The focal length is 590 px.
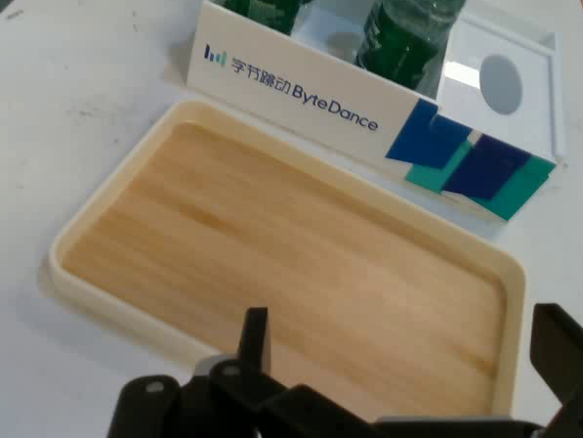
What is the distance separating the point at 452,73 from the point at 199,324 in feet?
0.973

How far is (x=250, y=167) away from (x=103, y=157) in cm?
10.9

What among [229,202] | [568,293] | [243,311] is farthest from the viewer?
[568,293]

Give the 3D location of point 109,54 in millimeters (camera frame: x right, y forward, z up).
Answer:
(-153, 500, 139)

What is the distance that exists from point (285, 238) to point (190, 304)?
0.090m

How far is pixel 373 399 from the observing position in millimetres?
370

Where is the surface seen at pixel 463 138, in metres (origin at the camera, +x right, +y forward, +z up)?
(0.135, 0.466, 0.063)

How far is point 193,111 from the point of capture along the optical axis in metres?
0.470

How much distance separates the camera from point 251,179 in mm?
455

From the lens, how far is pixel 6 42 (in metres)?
0.475

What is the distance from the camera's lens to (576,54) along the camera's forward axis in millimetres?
732

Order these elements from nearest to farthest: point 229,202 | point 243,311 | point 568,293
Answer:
point 243,311 < point 229,202 < point 568,293

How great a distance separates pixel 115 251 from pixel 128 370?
8.2cm

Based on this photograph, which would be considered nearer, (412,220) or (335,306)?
(335,306)

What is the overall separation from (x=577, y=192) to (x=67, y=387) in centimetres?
47.2

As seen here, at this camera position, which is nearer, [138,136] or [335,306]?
[335,306]

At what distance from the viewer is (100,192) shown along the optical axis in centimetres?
39.8

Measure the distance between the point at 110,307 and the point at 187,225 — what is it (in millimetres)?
84

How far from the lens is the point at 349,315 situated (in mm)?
403

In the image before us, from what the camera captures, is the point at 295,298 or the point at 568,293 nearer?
the point at 295,298

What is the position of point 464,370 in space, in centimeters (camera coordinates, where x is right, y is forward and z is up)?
(11.7, 40.2, -10.2)

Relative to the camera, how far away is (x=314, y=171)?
18.65 inches

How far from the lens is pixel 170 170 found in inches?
17.30
